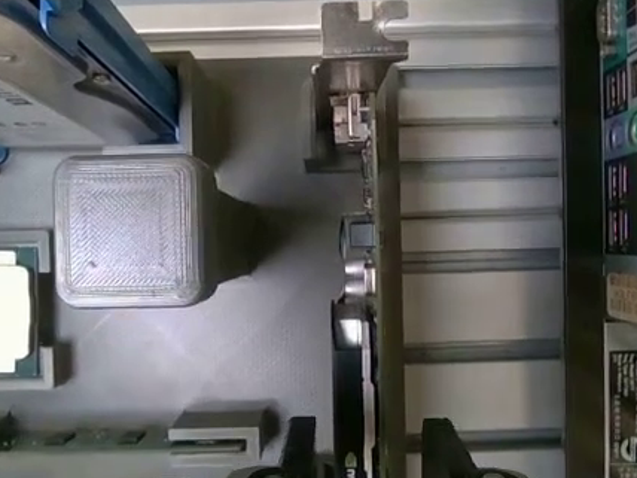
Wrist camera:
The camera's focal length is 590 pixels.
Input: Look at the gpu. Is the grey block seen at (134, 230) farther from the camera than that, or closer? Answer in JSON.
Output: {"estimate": "closer"}
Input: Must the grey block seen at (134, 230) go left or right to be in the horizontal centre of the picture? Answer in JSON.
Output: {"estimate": "right"}
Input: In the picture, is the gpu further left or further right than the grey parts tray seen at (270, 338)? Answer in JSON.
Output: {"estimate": "right"}
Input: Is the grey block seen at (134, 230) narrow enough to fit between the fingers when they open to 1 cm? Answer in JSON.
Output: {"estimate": false}
